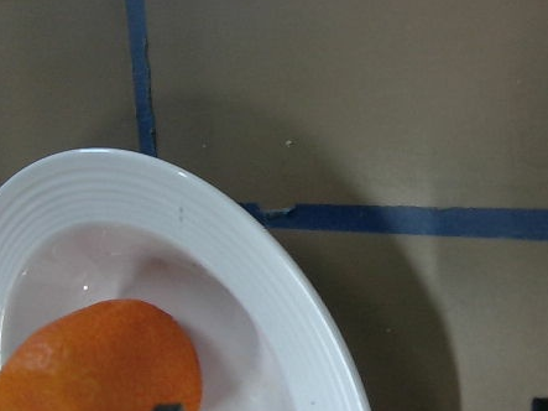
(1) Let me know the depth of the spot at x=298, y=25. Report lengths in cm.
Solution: 20.6 cm.
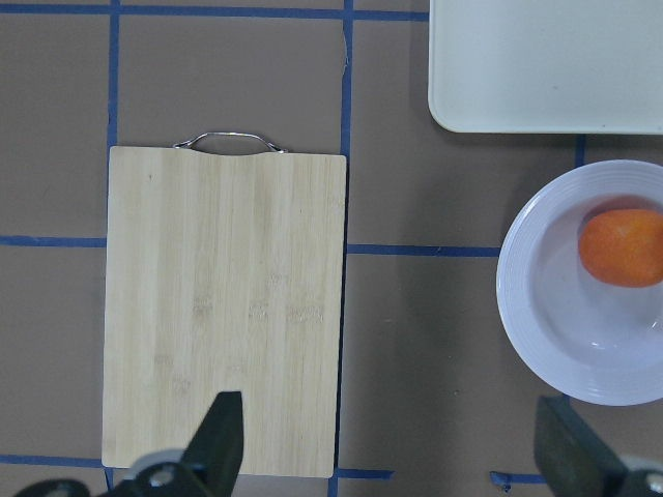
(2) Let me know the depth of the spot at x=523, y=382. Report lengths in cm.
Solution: 50.7 cm.
